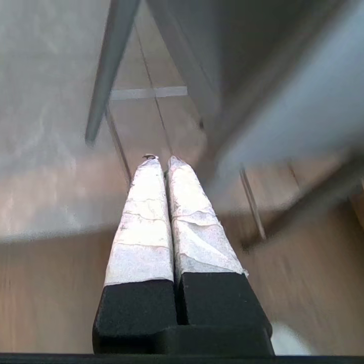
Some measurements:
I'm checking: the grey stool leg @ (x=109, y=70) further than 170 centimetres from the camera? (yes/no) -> No
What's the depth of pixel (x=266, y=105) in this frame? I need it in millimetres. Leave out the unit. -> 308
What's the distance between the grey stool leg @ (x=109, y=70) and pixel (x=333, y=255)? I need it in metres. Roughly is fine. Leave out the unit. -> 0.88
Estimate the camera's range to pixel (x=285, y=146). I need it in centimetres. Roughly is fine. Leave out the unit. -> 38
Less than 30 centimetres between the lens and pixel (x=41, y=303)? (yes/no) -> No
